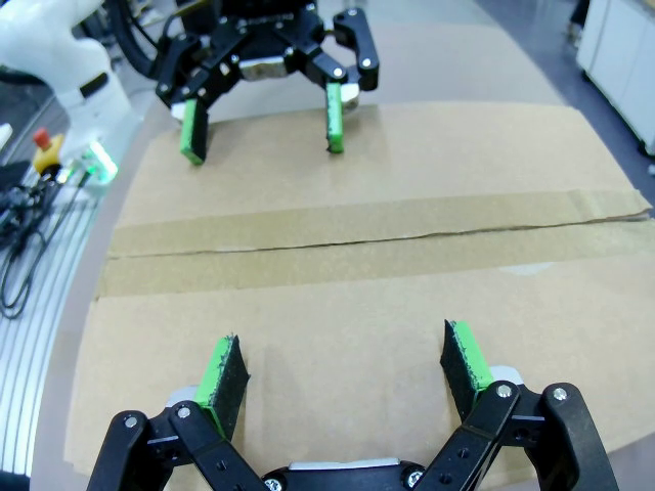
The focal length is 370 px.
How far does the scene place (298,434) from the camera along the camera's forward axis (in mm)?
131

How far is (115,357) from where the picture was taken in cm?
15.3

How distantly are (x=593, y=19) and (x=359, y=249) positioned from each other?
267.7 centimetres

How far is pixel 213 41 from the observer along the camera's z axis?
0.215 metres

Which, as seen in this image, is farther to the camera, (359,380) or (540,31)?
(540,31)

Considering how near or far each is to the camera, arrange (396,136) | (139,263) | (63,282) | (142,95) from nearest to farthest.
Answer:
1. (139,263)
2. (396,136)
3. (63,282)
4. (142,95)

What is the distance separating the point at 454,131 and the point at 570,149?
0.275ft

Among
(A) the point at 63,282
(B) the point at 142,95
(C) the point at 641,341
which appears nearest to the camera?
(C) the point at 641,341

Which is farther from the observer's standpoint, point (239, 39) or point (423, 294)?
point (239, 39)

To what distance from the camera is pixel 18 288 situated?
1.588ft

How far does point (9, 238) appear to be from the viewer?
528mm

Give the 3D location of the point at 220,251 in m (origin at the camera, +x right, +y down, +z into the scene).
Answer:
(-0.055, -0.002, 0.185)

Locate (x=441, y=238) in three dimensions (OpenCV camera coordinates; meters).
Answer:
(0.055, -0.008, 0.177)

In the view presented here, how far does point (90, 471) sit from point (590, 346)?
0.736 feet

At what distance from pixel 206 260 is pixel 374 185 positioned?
98 mm

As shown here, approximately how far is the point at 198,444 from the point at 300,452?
5.9cm

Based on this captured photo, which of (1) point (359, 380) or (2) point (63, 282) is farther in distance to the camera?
(2) point (63, 282)

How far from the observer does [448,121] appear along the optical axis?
232mm

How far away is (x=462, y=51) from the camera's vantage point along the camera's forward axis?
503 millimetres

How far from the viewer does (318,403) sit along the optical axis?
0.138m

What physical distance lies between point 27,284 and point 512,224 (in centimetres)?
68.4

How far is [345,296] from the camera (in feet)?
0.539

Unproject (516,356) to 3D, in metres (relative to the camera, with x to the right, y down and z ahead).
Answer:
(0.077, 0.042, 0.136)
